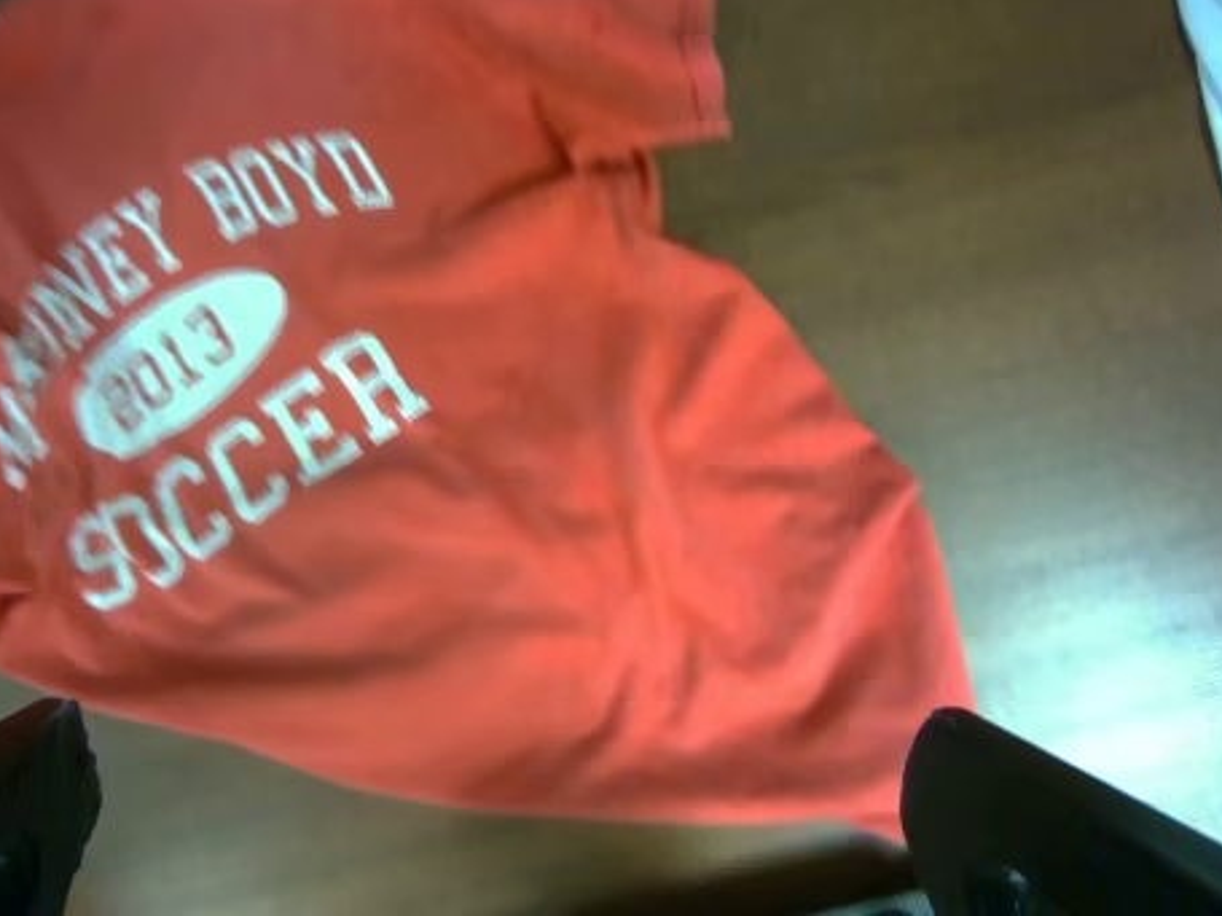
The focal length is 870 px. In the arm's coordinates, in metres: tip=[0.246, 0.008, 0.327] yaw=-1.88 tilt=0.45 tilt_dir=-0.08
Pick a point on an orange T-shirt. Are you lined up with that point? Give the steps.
Orange T-shirt: pixel (269, 420)
Spot straight below the gripper: (574, 503)
Gap right in the image ≈ -0.157 m
Gap up in the image ≈ 0.040 m
Image right, in the arm's axes = (cos(yaw), sin(yaw)) = (cos(-1.88), sin(-1.88)) = (-0.304, -0.953)
Image up, in the arm's axes = (-sin(yaw), cos(yaw)) = (0.953, -0.304)
Move = gap right · image right + gap up · image up = -0.157 · (-0.304, -0.953) + 0.040 · (0.953, -0.304) = (0.086, 0.137) m
Goal = tip + move = (0.246, 0.008) + (0.086, 0.137) = (0.332, 0.145) m
Length of the move = √(0.086² + 0.137²) = 0.162 m
Lined up (within 0.02 m)? 0.162 ≥ 0.02, so no
